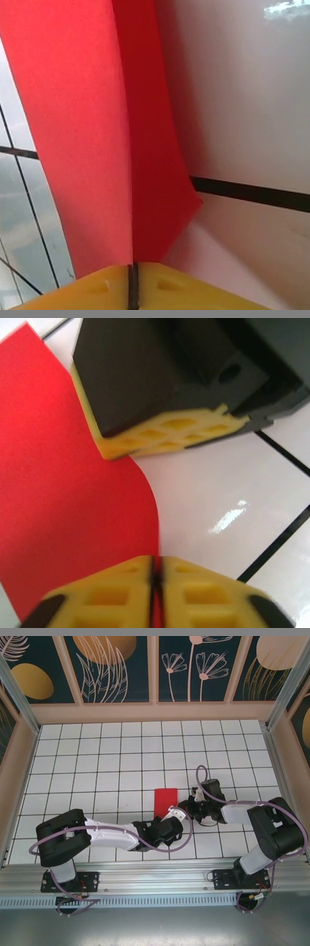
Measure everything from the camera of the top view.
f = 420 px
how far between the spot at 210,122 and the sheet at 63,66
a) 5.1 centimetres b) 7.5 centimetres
a)
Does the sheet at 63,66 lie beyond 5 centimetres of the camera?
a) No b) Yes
b)
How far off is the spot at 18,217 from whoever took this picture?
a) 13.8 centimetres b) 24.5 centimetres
b)
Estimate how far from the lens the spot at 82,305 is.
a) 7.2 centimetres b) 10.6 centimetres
a)
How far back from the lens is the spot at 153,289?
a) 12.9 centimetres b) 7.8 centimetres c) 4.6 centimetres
b)
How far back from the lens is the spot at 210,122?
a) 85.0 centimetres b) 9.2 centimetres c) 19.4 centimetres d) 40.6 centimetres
b)
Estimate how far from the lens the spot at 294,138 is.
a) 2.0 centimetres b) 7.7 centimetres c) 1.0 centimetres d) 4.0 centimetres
b)
